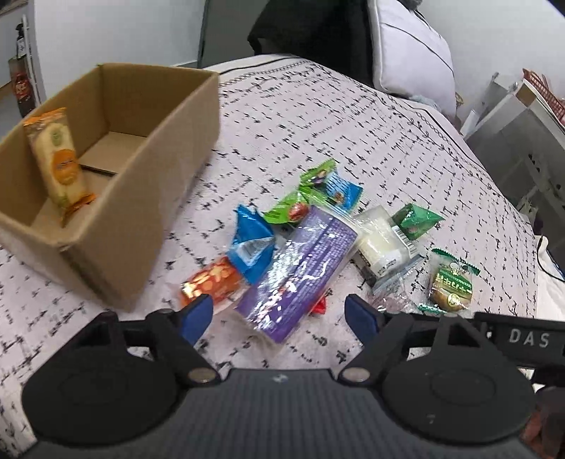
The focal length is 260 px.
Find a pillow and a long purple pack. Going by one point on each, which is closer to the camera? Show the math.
Pillow: pixel (413, 57), depth ~ 42.2 cm
Long purple pack: pixel (300, 265), depth ~ 17.0 cm
Comparison: 17.0 < 42.2
Answer: long purple pack
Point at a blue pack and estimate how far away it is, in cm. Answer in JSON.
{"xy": [253, 244], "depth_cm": 18.7}
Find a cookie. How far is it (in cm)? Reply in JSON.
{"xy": [452, 282], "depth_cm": 20.2}
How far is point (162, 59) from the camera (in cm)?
105.5
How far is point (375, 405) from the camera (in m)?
0.048
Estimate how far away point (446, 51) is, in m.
0.500
